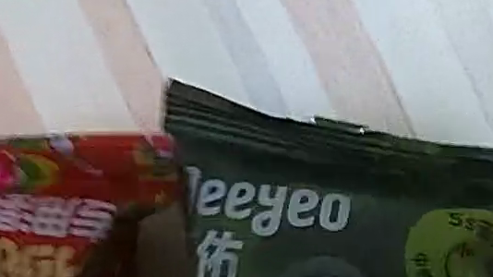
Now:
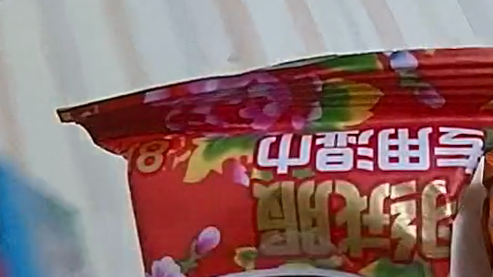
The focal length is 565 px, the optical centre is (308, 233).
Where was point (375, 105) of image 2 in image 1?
moved
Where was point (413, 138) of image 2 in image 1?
moved
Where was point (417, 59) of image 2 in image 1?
moved
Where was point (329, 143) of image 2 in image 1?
moved
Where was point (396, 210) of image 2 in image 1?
moved
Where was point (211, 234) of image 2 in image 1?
moved
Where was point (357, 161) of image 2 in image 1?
moved
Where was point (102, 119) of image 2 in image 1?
moved
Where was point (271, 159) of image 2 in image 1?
moved
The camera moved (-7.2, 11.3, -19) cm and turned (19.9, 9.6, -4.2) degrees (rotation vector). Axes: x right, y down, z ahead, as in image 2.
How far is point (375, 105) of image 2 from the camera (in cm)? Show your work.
Same point in image 1: it moved, so can't triangulate
Depth ≈ 8.9 cm
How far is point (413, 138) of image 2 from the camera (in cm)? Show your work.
Same point in image 1: it moved, so can't triangulate
Depth ≈ 8.6 cm
